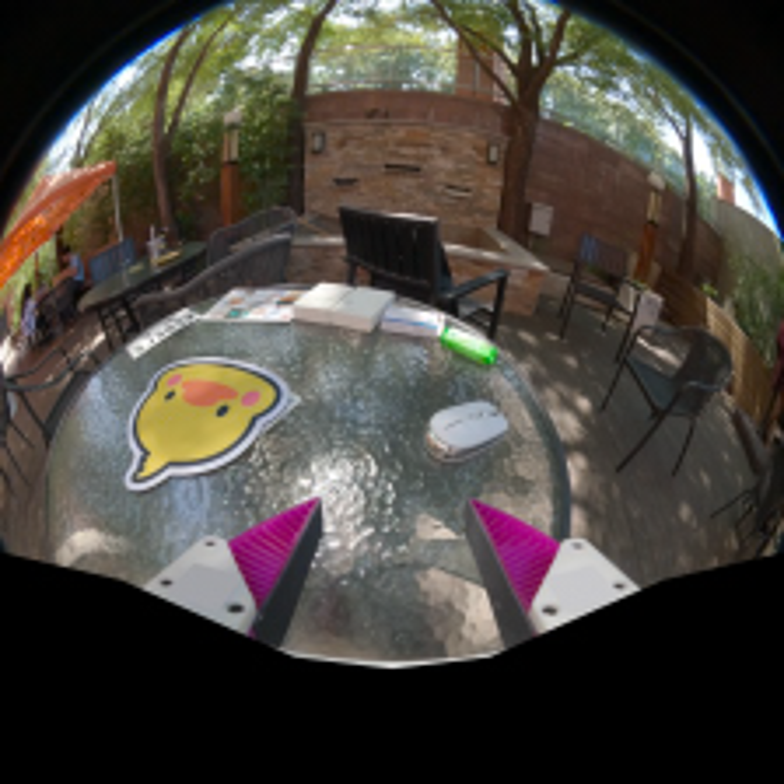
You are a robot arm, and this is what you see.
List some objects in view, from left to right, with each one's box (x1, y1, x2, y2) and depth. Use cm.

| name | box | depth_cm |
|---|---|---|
| yellow duck mouse pad | [126, 357, 298, 490] | 32.4 |
| black outdoor chair | [133, 234, 290, 329] | 81.8 |
| white box | [294, 284, 354, 322] | 50.8 |
| white box | [329, 287, 396, 332] | 51.5 |
| black outdoor chair | [340, 206, 508, 340] | 95.4 |
| white box | [382, 304, 444, 336] | 50.3 |
| white computer mouse | [427, 402, 508, 462] | 32.2 |
| green highlighter | [441, 326, 497, 364] | 45.5 |
| white box | [528, 539, 640, 634] | 7.2 |
| black outdoor chair | [560, 234, 634, 340] | 317.8 |

